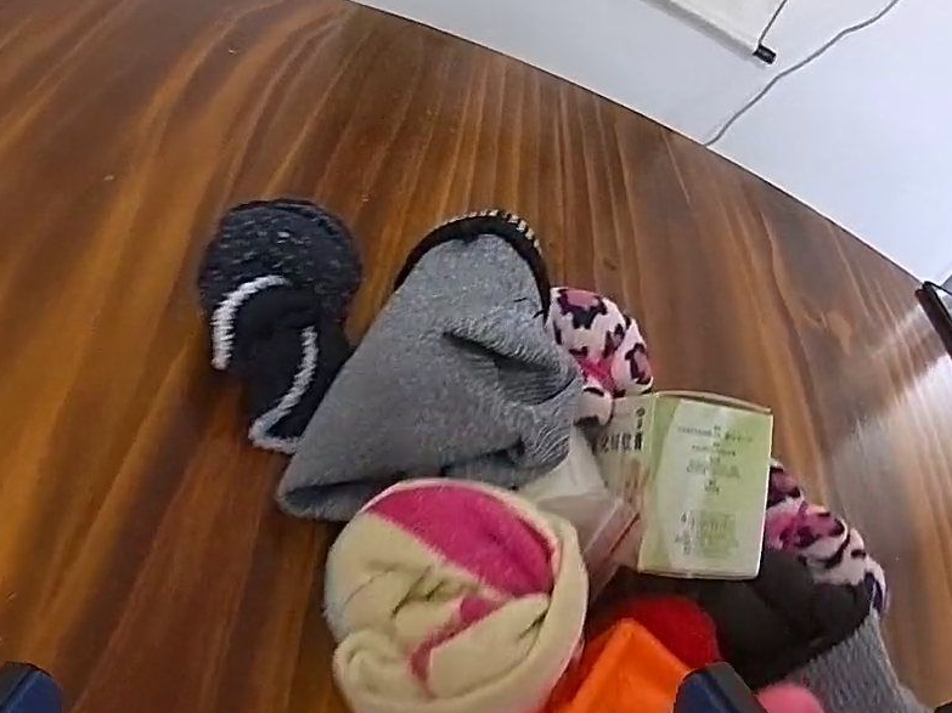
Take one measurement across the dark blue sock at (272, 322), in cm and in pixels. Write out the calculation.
True size: about 8.0 cm
Edge pixels: (256, 446), (290, 198)
Apparent size = sqrt((290 - 256)^2 + (446 - 198)^2) = 250 px
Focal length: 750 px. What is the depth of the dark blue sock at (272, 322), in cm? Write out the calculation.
Distance = focal length * true size / apparent size = 750 * 8.0 / 250 = 24.0 cm
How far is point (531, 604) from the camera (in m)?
0.156
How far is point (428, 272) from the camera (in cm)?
22.6
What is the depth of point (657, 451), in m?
0.198
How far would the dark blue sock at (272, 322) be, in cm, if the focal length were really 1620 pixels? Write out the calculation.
Distance = focal length * true size / apparent size = 1620 * 8.0 / 250 = 51.8 cm
